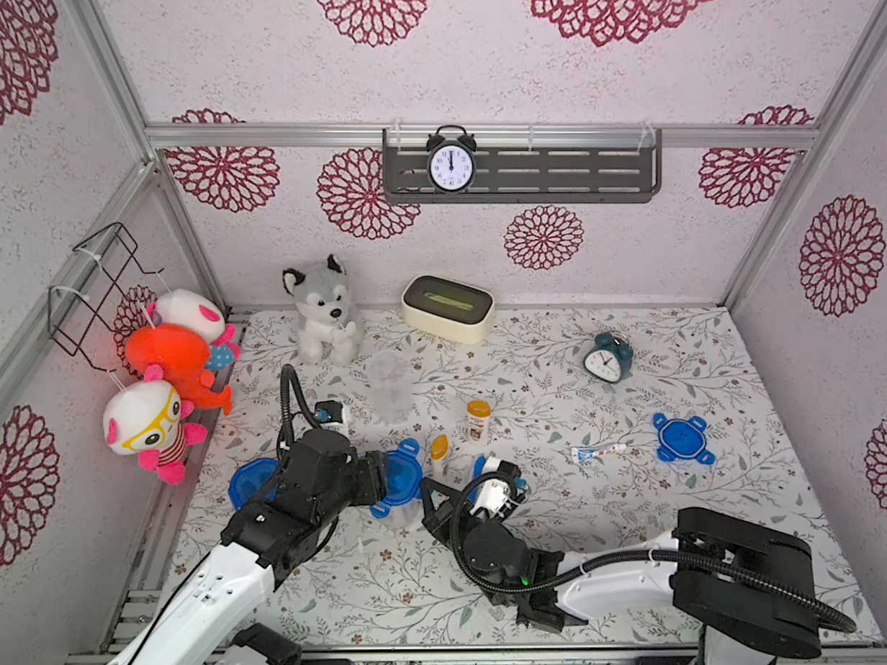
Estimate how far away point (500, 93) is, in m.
0.912
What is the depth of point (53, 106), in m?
0.755
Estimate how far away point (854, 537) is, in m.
0.900
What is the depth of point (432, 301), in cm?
117.8
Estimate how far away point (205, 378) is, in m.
0.995
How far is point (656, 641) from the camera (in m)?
0.799
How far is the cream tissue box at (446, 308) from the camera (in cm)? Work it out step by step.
Real size ≈ 21.4 cm
Edge pixels: (400, 297), (493, 320)
Size in pixels = √((493 − 400)² + (320 − 297)²) = 96 px
Focal length ≈ 540 px
Depth = focal length × real size / size in pixels = 540 × 21.4 / 96 = 120.4 cm
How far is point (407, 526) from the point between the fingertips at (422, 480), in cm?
14.8
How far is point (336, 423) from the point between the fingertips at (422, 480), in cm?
17.1
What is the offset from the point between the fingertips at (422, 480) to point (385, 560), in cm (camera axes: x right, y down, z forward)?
-6.5, 14.7, 7.1
